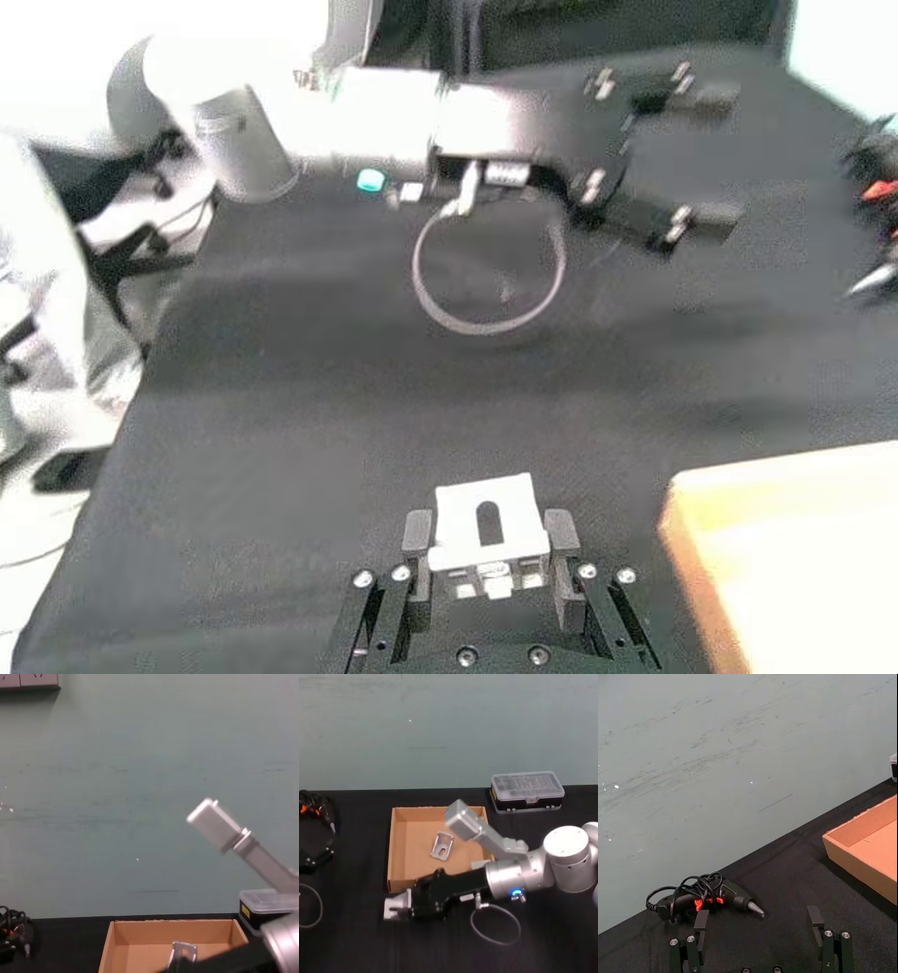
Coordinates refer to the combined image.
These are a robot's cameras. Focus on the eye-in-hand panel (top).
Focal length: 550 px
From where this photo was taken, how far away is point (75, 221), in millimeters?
1126 millimeters.
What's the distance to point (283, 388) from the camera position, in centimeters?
32.9 centimeters.
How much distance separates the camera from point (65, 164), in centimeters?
117.6 centimeters.
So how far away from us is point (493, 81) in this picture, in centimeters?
63.3 centimeters.
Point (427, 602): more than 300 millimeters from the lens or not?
No.
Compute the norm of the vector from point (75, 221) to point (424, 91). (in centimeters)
114.8 centimeters.
